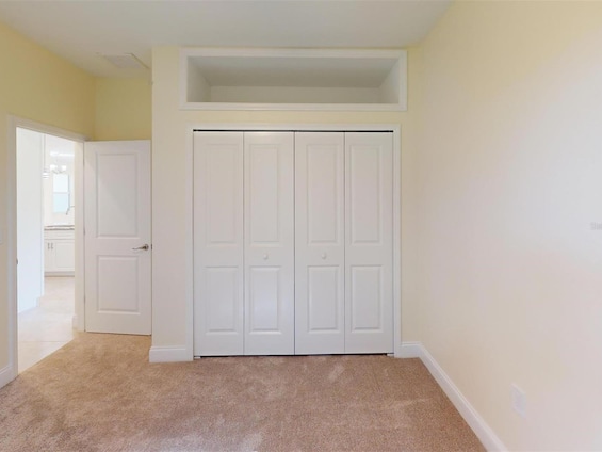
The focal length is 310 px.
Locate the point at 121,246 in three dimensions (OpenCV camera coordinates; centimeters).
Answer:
(-189, 22, 322)

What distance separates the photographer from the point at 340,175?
2.81 metres

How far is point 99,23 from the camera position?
2304 millimetres

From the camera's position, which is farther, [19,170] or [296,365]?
[19,170]

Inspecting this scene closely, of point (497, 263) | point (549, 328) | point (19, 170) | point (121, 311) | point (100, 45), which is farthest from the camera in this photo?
point (19, 170)

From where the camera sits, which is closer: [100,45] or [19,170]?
[100,45]

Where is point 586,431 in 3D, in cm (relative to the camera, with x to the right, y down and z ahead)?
(107, 77, 122)

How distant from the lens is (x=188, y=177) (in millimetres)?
2693

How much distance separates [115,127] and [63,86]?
58cm

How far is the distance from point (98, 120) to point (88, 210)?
3.32 ft

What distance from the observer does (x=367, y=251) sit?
2847mm

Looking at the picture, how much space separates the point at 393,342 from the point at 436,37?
2.54 m

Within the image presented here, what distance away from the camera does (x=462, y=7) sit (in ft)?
6.75

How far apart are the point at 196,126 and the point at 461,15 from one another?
6.91 feet

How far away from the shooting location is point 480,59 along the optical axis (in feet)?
6.19

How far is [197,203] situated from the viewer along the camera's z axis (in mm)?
2732

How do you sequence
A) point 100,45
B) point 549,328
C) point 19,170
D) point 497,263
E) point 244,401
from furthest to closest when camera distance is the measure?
point 19,170 > point 100,45 > point 244,401 > point 497,263 > point 549,328

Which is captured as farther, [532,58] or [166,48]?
[166,48]

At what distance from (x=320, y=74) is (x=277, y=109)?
0.61m

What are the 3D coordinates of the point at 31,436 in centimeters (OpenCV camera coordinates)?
(-160, 125, 179)

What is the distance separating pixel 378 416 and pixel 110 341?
2.66 metres

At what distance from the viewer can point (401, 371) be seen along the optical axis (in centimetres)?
260

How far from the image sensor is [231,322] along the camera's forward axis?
280cm
